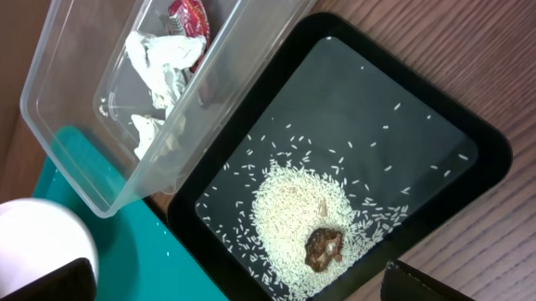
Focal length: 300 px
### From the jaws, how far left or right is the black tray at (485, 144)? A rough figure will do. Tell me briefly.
Should be 7 inches right.

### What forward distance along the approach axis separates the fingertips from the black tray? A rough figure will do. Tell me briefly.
Close to 6 inches.

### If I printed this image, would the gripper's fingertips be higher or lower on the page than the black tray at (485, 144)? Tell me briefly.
In the image, the gripper's fingertips appear lower than the black tray at (485, 144).

